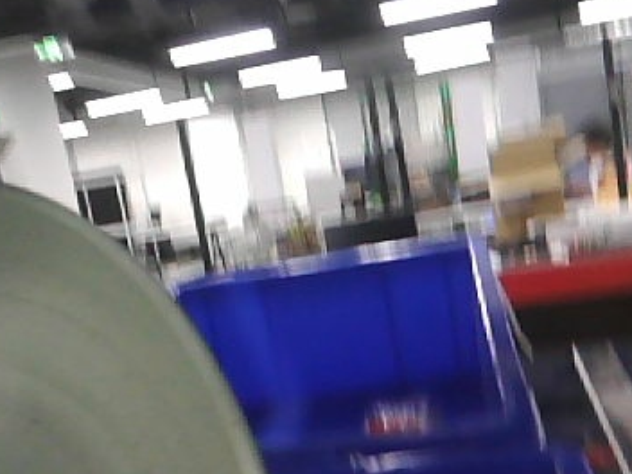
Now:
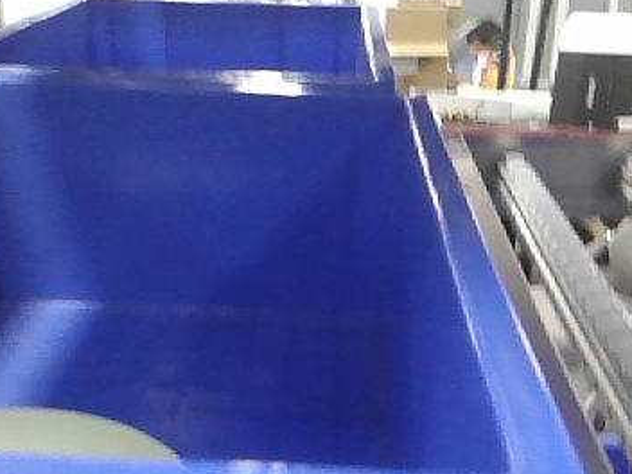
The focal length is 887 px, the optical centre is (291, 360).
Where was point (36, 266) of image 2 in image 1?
out of view
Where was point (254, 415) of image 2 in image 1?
out of view
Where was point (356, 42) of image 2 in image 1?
[474, 282]
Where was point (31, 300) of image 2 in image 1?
out of view
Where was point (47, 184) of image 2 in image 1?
out of view
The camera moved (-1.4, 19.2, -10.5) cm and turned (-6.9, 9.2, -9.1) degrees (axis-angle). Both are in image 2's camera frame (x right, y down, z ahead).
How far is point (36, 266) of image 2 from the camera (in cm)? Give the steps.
Same point in image 1: out of view, so can't triangulate
Depth by eye ≈ 65.1 cm
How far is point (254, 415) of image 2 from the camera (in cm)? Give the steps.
Same point in image 1: out of view, so can't triangulate
Depth by eye ≈ 53.5 cm
